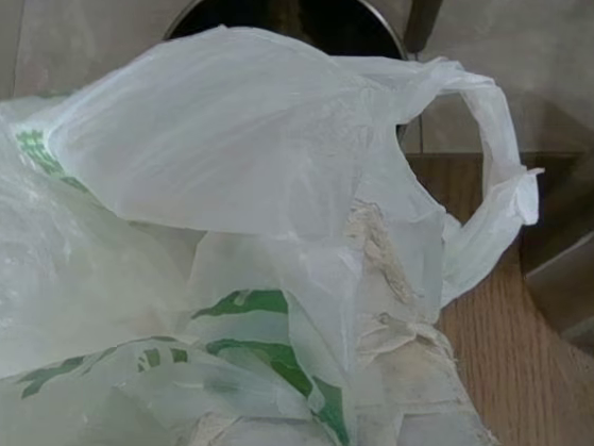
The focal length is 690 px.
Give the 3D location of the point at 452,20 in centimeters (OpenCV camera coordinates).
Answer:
(19.7, -25.8, 90.6)

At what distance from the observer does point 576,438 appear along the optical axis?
2.410ft

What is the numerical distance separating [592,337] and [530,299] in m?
0.082

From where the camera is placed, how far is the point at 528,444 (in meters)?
0.731

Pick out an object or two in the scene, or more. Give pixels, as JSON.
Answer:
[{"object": "trash bag", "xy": [84, 297]}]

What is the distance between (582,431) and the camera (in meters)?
0.737

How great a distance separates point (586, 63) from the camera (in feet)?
2.912

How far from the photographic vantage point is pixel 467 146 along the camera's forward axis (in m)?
0.844

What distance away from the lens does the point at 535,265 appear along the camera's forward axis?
76.3 centimetres

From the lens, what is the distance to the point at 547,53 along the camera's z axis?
0.891 metres

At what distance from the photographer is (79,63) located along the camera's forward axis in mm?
875

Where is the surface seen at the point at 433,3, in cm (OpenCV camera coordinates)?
(15.1, -24.5, 79.3)
